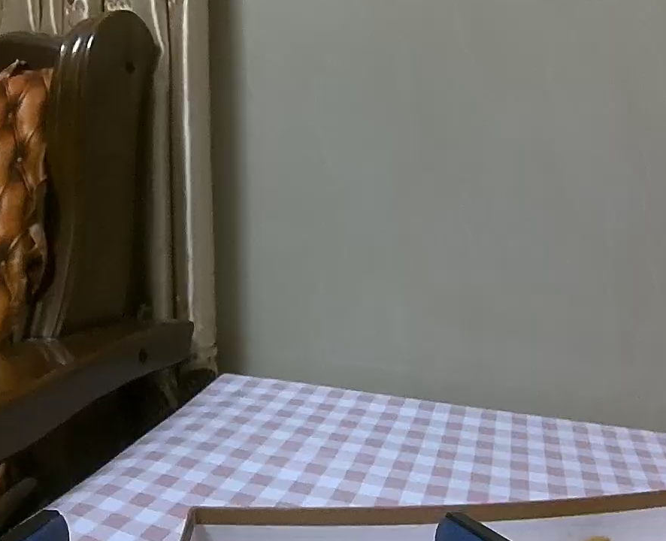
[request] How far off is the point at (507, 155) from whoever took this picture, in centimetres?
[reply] 53.3 centimetres.
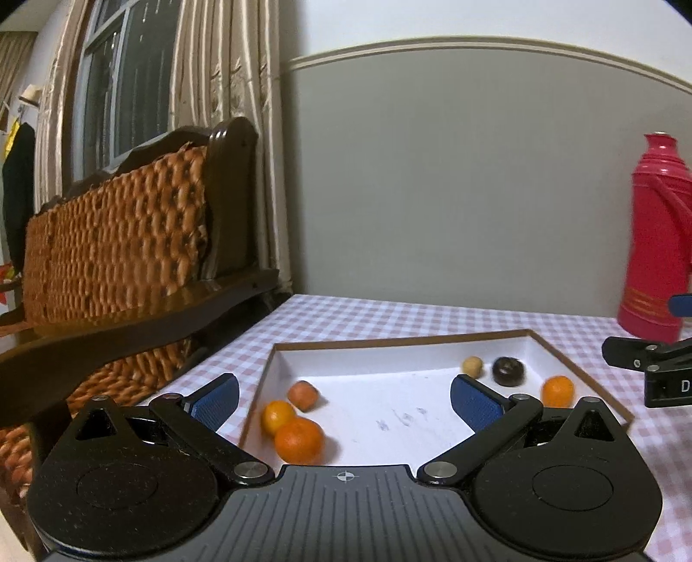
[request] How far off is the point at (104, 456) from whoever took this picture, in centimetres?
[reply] 5.2 centimetres.
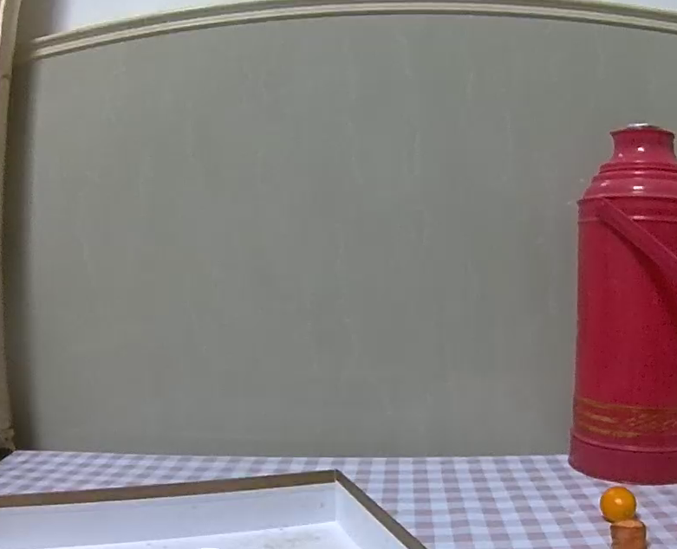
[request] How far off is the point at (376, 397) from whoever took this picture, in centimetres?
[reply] 75.4 centimetres.
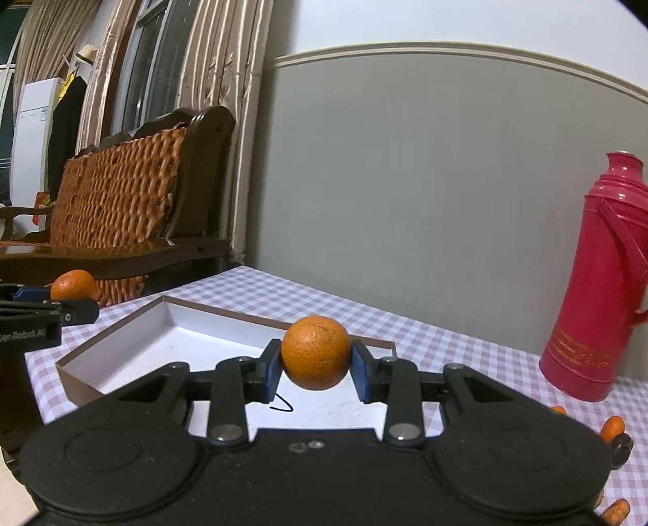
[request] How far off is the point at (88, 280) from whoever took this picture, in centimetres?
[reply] 18.6 centimetres.
